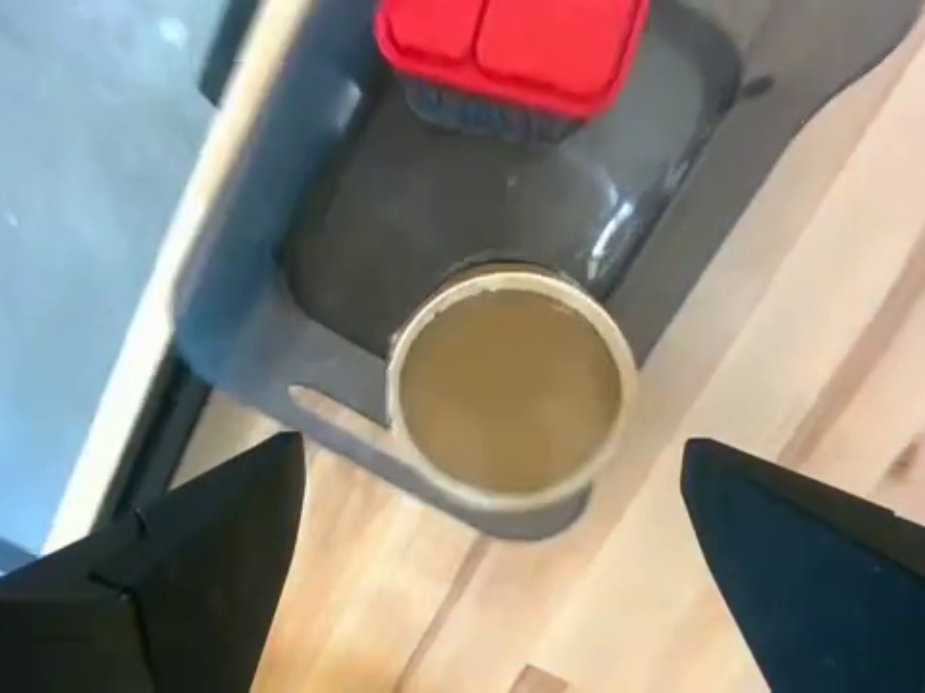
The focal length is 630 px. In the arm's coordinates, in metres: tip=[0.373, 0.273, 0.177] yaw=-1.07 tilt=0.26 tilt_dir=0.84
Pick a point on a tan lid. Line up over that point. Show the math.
Tan lid: pixel (511, 393)
Spot straight below the gripper: (497, 414)
Gap right in the picture ≈ 0.003 m
Gap up in the picture ≈ 0.005 m
Picture right, in the arm's axes = (cos(yaw), sin(yaw)) = (cos(-1.07), sin(-1.07)) = (0.480, -0.877)
Picture up, in the arm's axes = (-sin(yaw), cos(yaw)) = (0.877, 0.480)
Move = gap right × picture right + gap up × picture up = 0.003 × (0.480, -0.877) + 0.005 × (0.877, 0.480) = (0.006, 0.000) m
Target = tip + move = (0.373, 0.273) + (0.006, 0.000) = (0.379, 0.273) m
Distance to move = √(0.006² + 0.000²) = 0.006 m
Lined up to begin with (within 0.02 m)? 0.006 < 0.02, so yes
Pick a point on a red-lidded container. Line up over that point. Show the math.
Red-lidded container: pixel (511, 47)
Spot straight below the gripper: (497, 414)
Gap right in the picture ≈ 0.003 m
Gap up in the picture ≈ 0.092 m
Picture right, in the arm's axes = (cos(yaw), sin(yaw)) = (cos(-1.07), sin(-1.07)) = (0.480, -0.877)
Picture up, in the arm's axes = (-sin(yaw), cos(yaw)) = (0.877, 0.480)
Move = gap right × picture right + gap up × picture up = 0.003 × (0.480, -0.877) + 0.092 × (0.877, 0.480) = (0.082, 0.042) m
Target = tip + move = (0.373, 0.273) + (0.082, 0.042) = (0.455, 0.315) m
Distance to move = √(0.082² + 0.042²) = 0.092 m
Lined up to begin with (within 0.02 m)? 0.092 ≥ 0.02, so no
